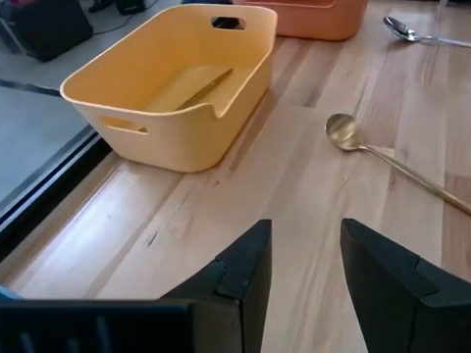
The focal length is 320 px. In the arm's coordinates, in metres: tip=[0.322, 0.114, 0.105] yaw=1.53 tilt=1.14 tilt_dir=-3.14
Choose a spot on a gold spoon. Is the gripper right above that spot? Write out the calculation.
Gold spoon: at (346, 136)
Going straight down, the gripper lands at: (315, 347)
Offset right in the image ≈ 0.043 m
Offset up in the image ≈ 0.178 m
Image right, in the arm's axes = (cos(yaw), sin(yaw)) = (cos(1.53), sin(1.53)) = (0.041, 0.999)
Image up, in the arm's axes = (-sin(yaw), cos(yaw)) = (-0.999, 0.041)
Move = offset right × image right + offset up × image up = 0.043 × (0.041, 0.999) + 0.178 × (-0.999, 0.041) = (-0.176, 0.050) m
Goal = tip + move = (0.322, 0.114) + (-0.176, 0.050) = (0.146, 0.164) m
Distance to move = √((-0.176)² + 0.050²) = 0.183 m
Lined up (within 0.02 m)? 0.183 ≥ 0.02, so no
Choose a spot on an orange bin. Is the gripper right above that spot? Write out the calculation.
Orange bin: at (128, 91)
Going straight down, the gripper lands at: (315, 347)
Offset right in the image ≈ -0.181 m
Offset up in the image ≈ 0.243 m
Image right, in the arm's axes = (cos(yaw), sin(yaw)) = (cos(1.53), sin(1.53)) = (0.041, 0.999)
Image up, in the arm's axes = (-sin(yaw), cos(yaw)) = (-0.999, 0.041)
Move = offset right × image right + offset up × image up = -0.181 × (0.041, 0.999) + 0.243 × (-0.999, 0.041) = (-0.250, -0.171) m
Goal = tip + move = (0.322, 0.114) + (-0.250, -0.171) = (0.072, -0.057) m
Distance to move = √((-0.250)² + (-0.171)²) = 0.303 m
Lined up (within 0.02 m)? 0.303 ≥ 0.02, so no
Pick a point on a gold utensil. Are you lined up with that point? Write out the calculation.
Gold utensil: at (220, 79)
Going straight down, the gripper lands at: (315, 347)
Offset right in the image ≈ -0.094 m
Offset up in the image ≈ 0.301 m
Image right, in the arm's axes = (cos(yaw), sin(yaw)) = (cos(1.53), sin(1.53)) = (0.041, 0.999)
Image up, in the arm's axes = (-sin(yaw), cos(yaw)) = (-0.999, 0.041)
Move = offset right × image right + offset up × image up = -0.094 × (0.041, 0.999) + 0.301 × (-0.999, 0.041) = (-0.305, -0.082) m
Goal = tip + move = (0.322, 0.114) + (-0.305, -0.082) = (0.017, 0.032) m
Distance to move = √((-0.305)² + (-0.082)²) = 0.316 m
Lined up (within 0.02 m)? 0.316 ≥ 0.02, so no
